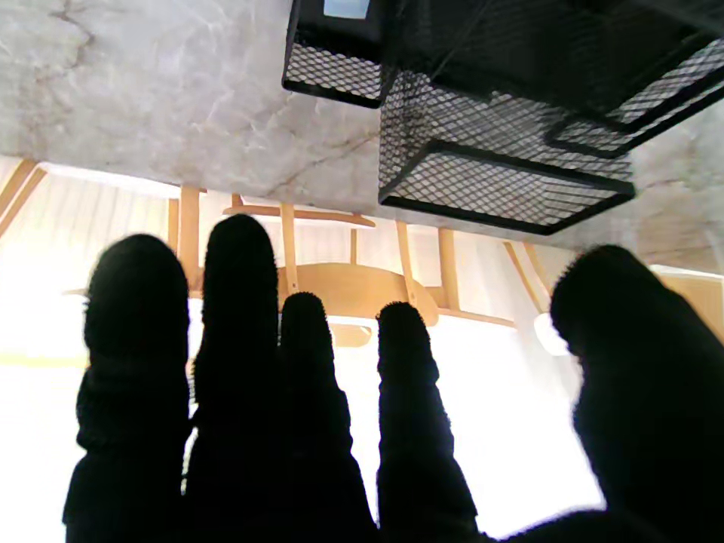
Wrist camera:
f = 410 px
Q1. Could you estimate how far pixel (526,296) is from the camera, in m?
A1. 0.471 m

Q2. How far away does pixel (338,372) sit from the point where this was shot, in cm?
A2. 33.9 cm

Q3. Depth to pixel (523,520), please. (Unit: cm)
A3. 34.0 cm

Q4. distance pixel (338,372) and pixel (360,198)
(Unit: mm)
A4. 168 mm

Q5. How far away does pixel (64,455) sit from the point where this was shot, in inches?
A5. 10.3 in

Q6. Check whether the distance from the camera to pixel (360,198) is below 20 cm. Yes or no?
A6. No

